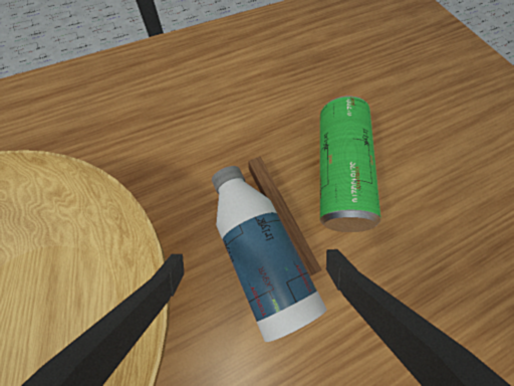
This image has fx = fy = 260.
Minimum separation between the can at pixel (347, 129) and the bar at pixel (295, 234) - 2.1 cm
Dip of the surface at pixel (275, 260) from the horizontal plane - 7°
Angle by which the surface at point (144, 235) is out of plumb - 36°
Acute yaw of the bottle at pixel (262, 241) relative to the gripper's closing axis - 67°
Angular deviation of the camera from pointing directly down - 24°
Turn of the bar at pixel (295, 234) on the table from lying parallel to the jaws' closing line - 67°
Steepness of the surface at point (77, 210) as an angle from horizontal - 39°
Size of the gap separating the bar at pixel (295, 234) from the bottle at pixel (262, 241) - 0.4 cm
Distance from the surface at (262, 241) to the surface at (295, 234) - 5.2 cm
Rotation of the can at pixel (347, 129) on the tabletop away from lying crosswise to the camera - 84°
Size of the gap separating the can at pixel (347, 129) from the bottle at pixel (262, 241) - 3.6 cm
